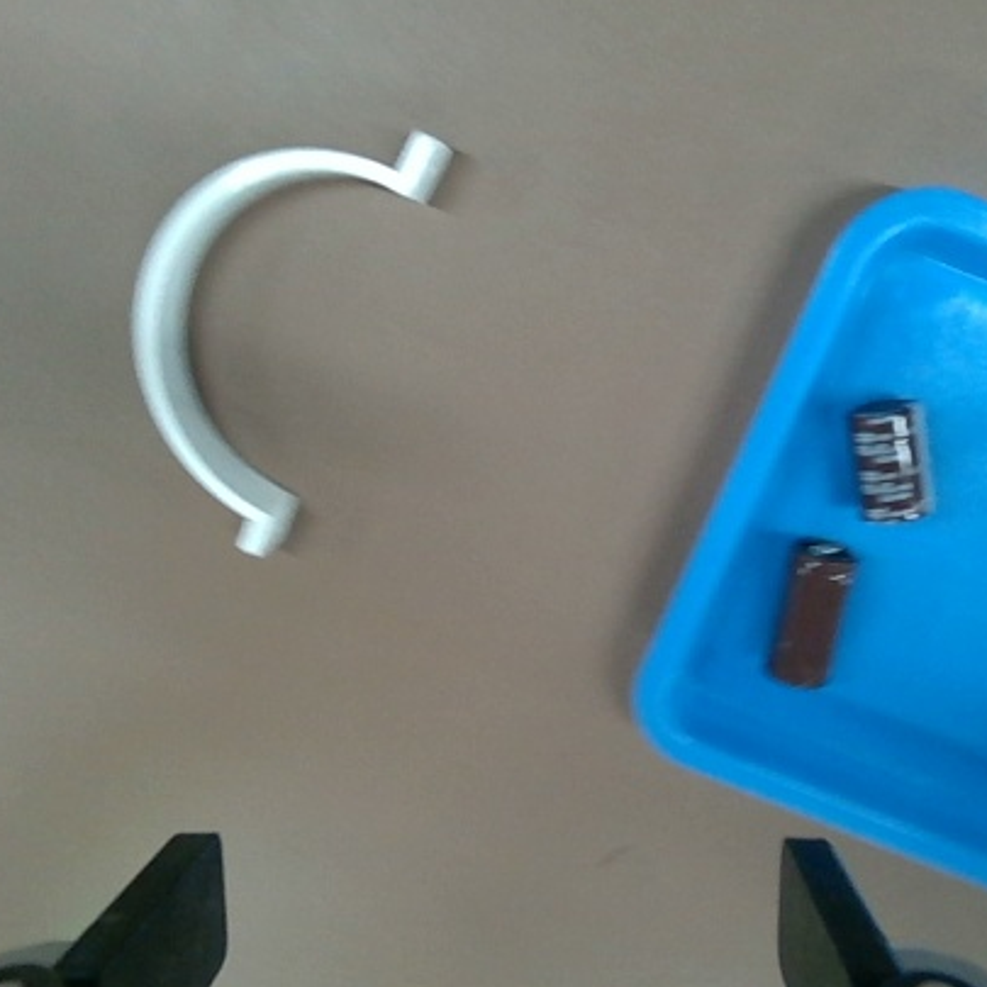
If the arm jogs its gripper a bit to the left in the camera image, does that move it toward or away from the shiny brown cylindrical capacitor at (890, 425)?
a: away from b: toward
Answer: a
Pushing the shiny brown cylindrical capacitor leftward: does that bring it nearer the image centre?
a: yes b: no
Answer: a
